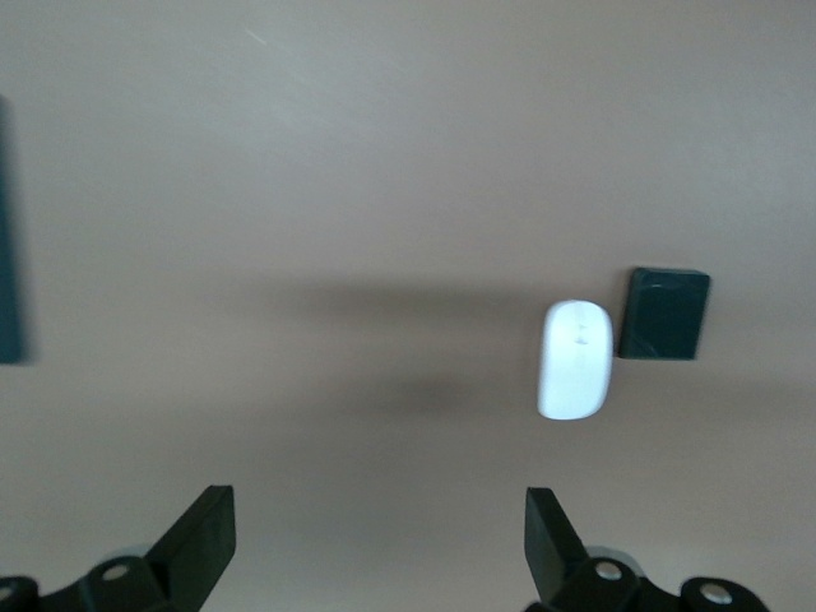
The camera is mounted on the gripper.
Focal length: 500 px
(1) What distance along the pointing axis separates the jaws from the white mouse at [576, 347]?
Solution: 260 mm.
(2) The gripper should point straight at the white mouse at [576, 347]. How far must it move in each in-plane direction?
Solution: Right 151 mm, up 9 mm.
